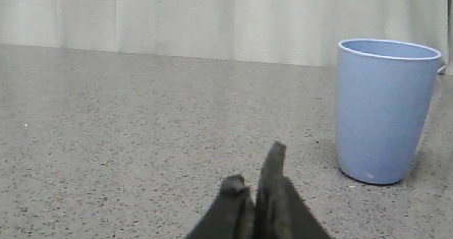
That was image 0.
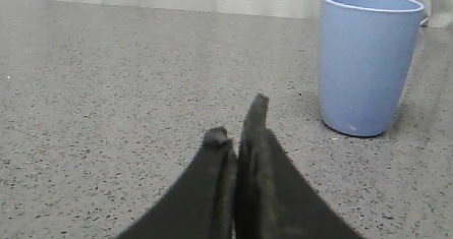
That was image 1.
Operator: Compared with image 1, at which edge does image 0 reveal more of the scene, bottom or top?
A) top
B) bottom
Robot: A)
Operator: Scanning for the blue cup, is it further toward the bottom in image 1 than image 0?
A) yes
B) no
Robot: B)
